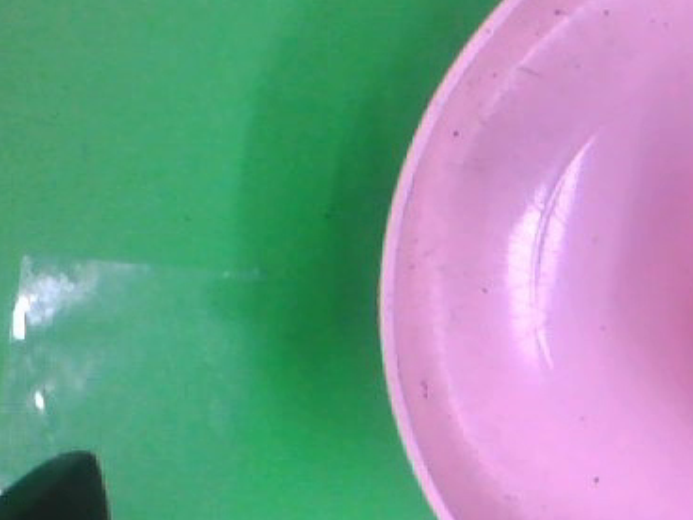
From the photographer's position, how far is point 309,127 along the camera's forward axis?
233 millimetres

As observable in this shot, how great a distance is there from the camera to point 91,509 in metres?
0.12

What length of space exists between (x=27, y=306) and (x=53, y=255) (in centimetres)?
1.4

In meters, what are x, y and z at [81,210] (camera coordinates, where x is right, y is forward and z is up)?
(-0.062, 0.229, 0.012)

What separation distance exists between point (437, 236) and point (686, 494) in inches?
3.93

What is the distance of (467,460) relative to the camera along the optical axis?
0.779ft

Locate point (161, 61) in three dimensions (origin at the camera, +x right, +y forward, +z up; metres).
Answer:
(-0.043, 0.227, 0.047)

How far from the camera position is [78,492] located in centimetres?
11.4

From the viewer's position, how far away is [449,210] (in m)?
0.23

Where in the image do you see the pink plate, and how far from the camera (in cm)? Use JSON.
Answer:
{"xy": [569, 313], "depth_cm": 24.2}

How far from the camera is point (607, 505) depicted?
0.811ft

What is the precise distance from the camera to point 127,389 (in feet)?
0.77

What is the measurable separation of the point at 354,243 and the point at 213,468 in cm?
6.6

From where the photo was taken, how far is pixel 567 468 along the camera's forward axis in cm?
24.5

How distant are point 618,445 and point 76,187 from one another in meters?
0.15
